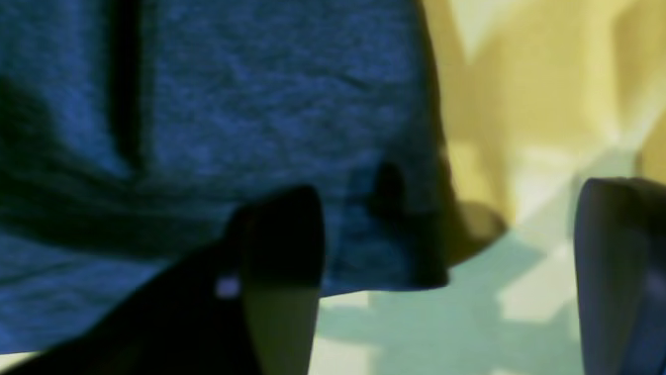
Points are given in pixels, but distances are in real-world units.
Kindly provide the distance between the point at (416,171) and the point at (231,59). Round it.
5 cm
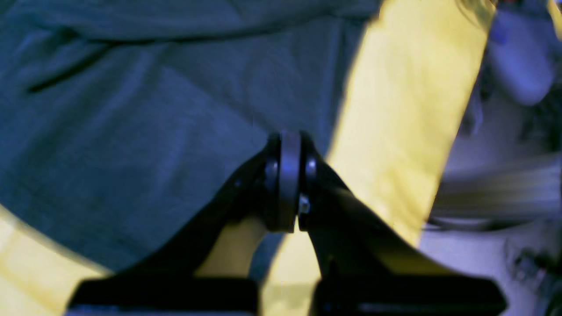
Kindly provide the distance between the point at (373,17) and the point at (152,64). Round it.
33 cm
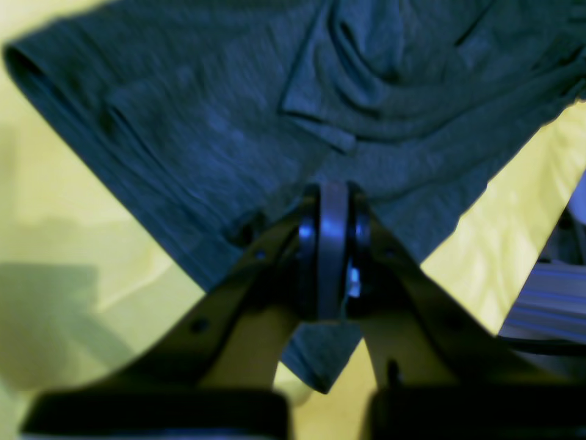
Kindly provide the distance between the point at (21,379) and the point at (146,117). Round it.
10 cm
